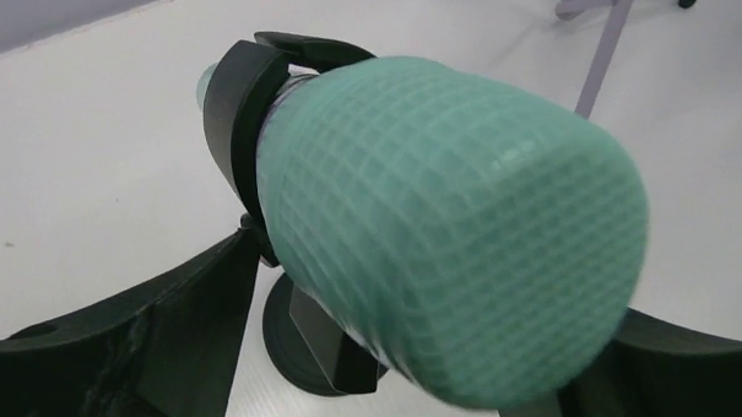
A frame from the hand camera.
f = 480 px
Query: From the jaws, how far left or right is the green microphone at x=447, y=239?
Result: 0.5 inches right
